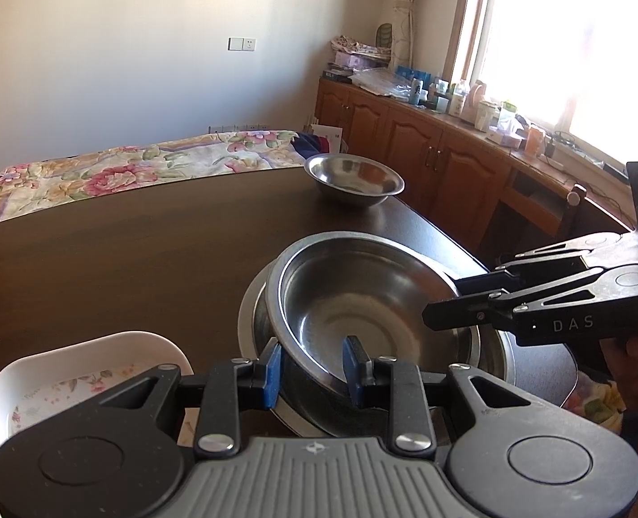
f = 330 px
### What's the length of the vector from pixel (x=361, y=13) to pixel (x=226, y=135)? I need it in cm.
153.1

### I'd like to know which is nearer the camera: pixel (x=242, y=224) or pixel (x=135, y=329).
pixel (x=135, y=329)

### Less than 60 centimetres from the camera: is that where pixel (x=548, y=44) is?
nope

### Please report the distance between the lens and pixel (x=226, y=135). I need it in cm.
134.0

